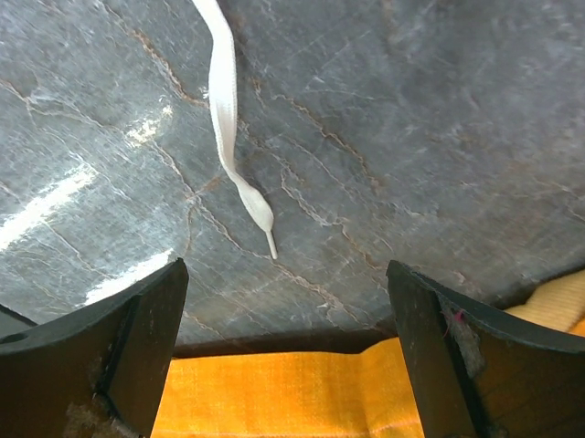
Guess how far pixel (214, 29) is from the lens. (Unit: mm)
116

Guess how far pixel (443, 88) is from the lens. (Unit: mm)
135

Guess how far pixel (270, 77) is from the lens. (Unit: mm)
129

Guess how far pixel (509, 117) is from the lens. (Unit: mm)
143

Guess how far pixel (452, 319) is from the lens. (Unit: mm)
91

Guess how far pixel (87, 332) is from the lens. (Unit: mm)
78

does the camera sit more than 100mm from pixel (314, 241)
Yep.

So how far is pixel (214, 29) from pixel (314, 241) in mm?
104

